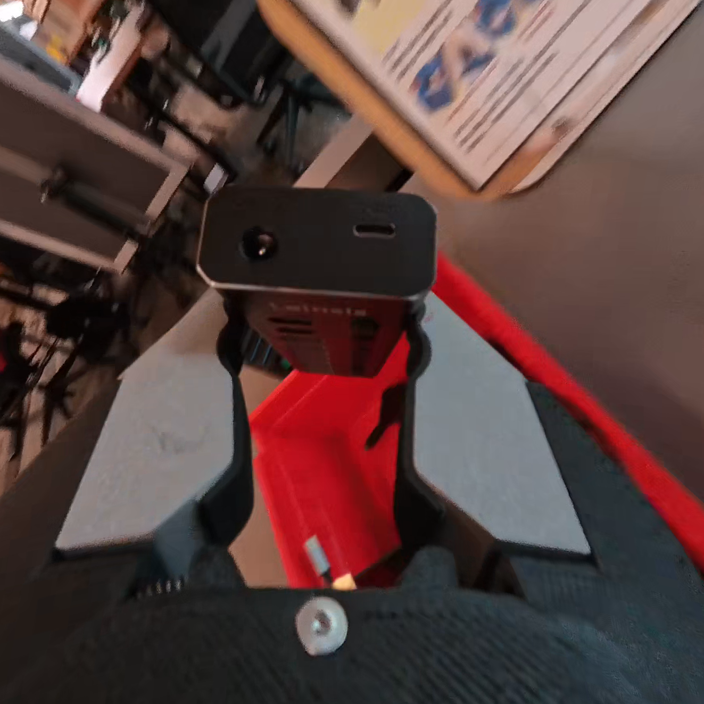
### From where this photo was taken, how far away is point [408, 470] (centimetres)? Tell me briefly.
About 7.5 cm from the camera.

### Need the closer of point [344, 19] and point [348, 356] to the camera. Tell me briefly.
Pretty sure it's point [348, 356].

### Need the camera-distance difference: point [140, 270] minus point [234, 218]. In centimetres, please. Tell me briefly.
251.8 cm, approximately.

### Q: distance between point [348, 356] and point [344, 19] (centimetres)? Tell me briefly.
Estimated: 23.5 cm.

